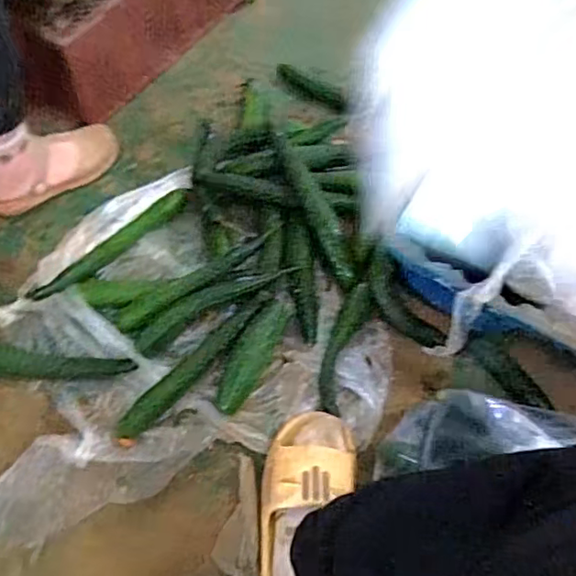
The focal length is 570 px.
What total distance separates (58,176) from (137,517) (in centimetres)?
54.0

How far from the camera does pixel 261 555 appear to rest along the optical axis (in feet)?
2.162

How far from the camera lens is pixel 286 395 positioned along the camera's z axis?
76.5 cm

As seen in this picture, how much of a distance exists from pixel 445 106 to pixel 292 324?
347mm

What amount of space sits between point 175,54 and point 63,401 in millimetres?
688

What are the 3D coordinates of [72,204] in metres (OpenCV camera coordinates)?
(-0.349, -0.136, 0.924)

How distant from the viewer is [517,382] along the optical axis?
773 mm

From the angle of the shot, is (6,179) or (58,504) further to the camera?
(6,179)

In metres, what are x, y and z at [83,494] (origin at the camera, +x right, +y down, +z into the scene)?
(-0.250, 0.253, 0.700)

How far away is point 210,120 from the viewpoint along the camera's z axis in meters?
1.051

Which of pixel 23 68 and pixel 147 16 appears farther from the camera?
pixel 147 16

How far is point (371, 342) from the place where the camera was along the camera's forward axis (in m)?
0.790

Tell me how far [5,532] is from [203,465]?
23.9 centimetres

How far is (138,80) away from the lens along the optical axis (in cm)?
105.4

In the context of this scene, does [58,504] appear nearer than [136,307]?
Yes

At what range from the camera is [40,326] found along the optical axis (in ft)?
2.643

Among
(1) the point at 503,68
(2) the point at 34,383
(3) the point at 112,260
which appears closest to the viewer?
(1) the point at 503,68

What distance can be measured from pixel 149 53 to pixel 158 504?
0.787m

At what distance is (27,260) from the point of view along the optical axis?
2.894 feet

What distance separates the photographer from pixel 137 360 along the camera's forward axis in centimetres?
78.0

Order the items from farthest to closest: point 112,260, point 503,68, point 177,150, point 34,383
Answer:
point 177,150
point 112,260
point 34,383
point 503,68

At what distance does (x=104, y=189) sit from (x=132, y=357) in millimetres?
322

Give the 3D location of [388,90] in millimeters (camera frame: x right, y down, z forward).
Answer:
(117, -230, 663)
